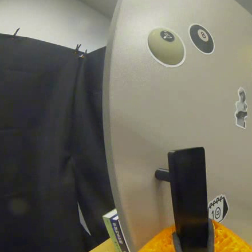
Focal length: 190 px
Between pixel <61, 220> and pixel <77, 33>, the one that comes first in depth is pixel <61, 220>.
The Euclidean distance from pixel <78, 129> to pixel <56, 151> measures 173 millimeters.
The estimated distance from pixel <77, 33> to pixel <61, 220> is 1498 millimeters.
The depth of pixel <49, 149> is 903 millimeters.
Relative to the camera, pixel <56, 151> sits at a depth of 925 millimeters.
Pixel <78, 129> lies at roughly 971 millimeters from the camera.
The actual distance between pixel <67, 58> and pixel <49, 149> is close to 579 millimeters.
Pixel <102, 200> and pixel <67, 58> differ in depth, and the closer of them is pixel <102, 200>.
